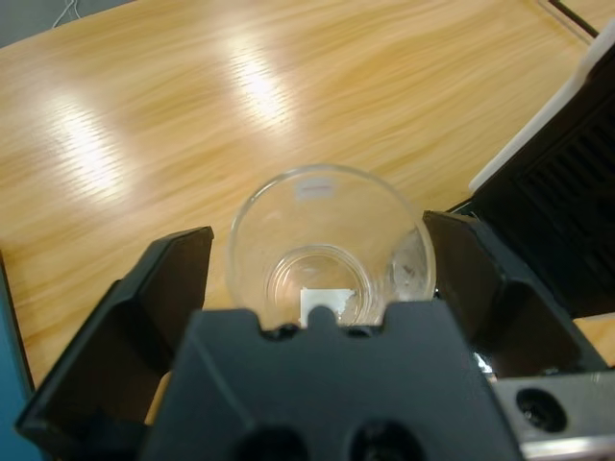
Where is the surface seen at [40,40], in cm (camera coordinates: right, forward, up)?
(-24.0, 23.6, 18.3)

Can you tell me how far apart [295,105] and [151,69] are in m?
0.121

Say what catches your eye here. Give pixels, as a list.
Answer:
- clear glass (327, 254)

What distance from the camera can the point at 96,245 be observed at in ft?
0.580

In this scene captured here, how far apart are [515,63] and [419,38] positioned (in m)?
0.090

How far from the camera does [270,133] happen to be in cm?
21.3

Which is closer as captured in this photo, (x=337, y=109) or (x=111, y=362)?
(x=111, y=362)

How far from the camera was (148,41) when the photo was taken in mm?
240

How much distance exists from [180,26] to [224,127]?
0.123m

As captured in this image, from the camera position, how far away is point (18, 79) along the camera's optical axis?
0.722 feet

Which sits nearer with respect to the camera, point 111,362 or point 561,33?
point 111,362

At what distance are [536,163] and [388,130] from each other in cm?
11.4

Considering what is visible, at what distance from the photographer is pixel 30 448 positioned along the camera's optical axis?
0.443 ft

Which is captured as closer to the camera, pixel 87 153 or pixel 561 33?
pixel 87 153

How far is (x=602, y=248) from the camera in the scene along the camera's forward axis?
12.3 cm

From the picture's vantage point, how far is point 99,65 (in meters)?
0.228

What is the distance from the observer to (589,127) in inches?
4.11

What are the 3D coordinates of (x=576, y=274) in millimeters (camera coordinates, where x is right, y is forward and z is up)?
(131, 140, -13)
